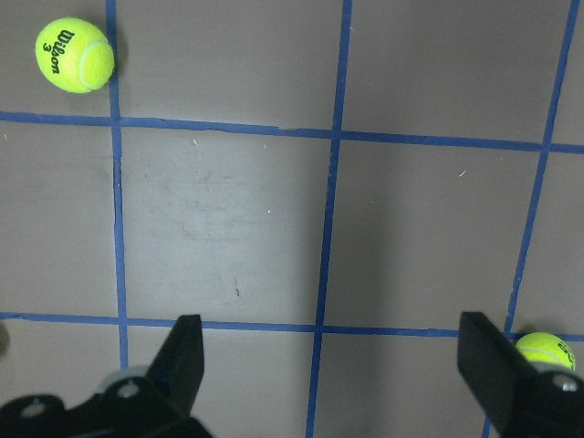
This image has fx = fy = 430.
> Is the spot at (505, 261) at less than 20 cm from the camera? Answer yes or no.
no
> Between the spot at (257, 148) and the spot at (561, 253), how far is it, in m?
0.386 m
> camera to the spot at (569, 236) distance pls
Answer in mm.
512 mm
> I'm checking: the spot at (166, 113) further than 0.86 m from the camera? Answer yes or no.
no
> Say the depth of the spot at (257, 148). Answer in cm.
47.0 cm
